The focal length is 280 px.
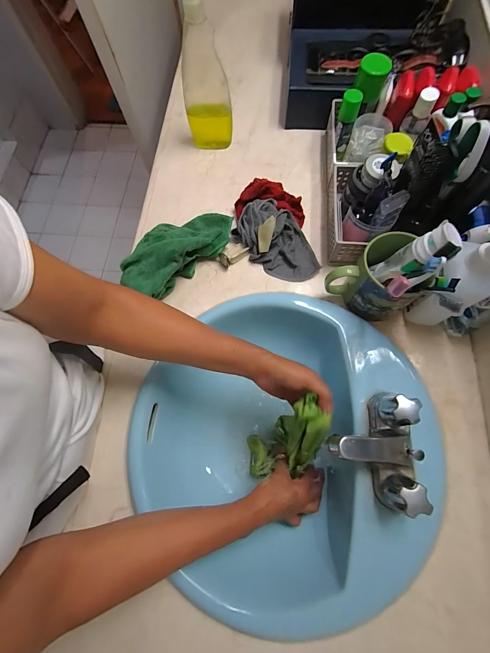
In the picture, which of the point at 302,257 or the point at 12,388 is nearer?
the point at 12,388

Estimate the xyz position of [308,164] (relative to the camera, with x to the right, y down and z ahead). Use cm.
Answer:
(13.6, -34.8, 61.1)

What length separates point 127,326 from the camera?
32.0cm

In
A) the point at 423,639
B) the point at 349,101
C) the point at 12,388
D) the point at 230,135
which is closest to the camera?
the point at 12,388

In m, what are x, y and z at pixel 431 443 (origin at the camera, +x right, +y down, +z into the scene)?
(0.279, 0.175, 0.426)

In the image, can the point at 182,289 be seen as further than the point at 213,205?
No

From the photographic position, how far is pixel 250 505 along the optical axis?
38.2cm

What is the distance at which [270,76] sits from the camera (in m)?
0.70

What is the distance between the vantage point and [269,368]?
1.237 ft

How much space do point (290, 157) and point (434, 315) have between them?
44.2cm

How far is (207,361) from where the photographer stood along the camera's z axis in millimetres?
373

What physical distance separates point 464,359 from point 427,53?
620mm

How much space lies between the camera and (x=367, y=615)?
1.151 ft

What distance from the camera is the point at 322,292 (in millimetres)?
504

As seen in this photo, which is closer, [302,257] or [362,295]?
[362,295]

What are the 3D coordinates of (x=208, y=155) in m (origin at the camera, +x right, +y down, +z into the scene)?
(-0.080, -0.378, 0.627)

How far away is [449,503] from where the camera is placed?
41.0 cm

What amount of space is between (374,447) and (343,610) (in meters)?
0.21

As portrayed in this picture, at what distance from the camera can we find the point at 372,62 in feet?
1.59

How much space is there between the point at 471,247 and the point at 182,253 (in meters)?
0.41

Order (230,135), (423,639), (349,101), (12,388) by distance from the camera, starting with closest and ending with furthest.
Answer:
(12,388), (423,639), (349,101), (230,135)

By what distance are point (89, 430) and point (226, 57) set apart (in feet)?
2.96

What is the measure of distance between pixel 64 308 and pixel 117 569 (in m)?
0.27
